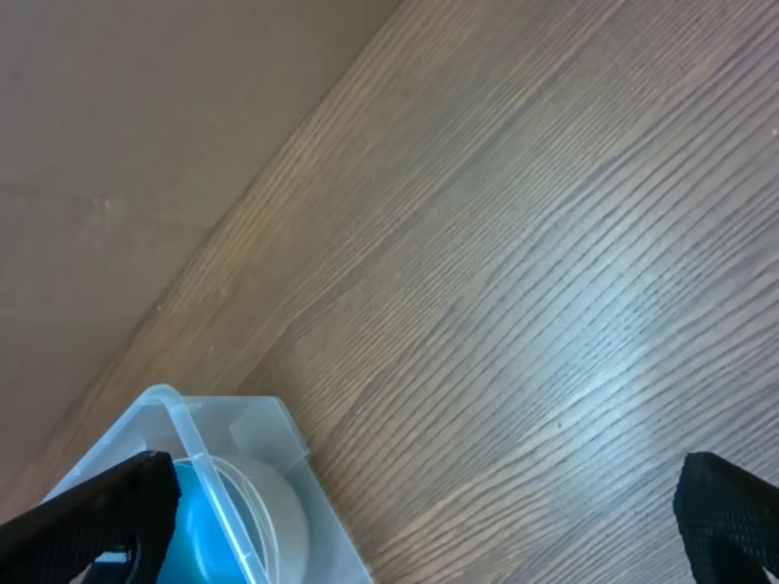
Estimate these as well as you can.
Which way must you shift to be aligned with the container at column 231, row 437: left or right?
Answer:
Left
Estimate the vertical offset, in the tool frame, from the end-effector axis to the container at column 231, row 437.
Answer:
256 millimeters down
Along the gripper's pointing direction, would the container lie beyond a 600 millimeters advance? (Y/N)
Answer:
N
